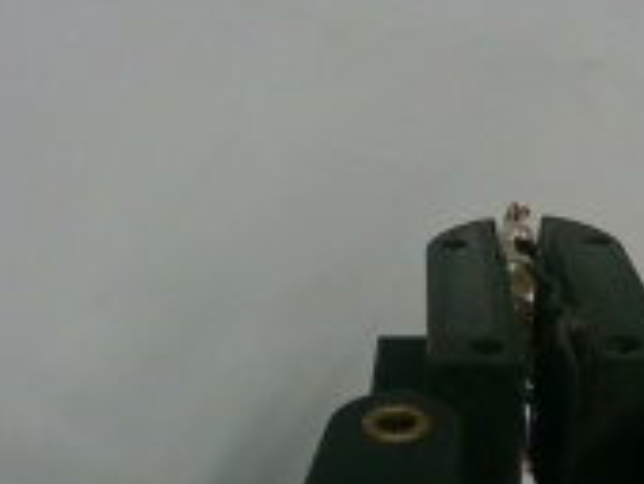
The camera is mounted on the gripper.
Q: How far from the camera would you say the spot at x=85, y=352 is?
A: Approximately 19.0 cm
Q: How far is the spot at x=40, y=165 from me, looking through this camera?
A: Approximately 21.9 cm
Q: farther from camera: the spot at x=466, y=310 than the spot at x=181, y=249? Yes or no?
A: No
Q: How far from the camera would you say the spot at x=398, y=283 is?
A: Approximately 19.3 cm
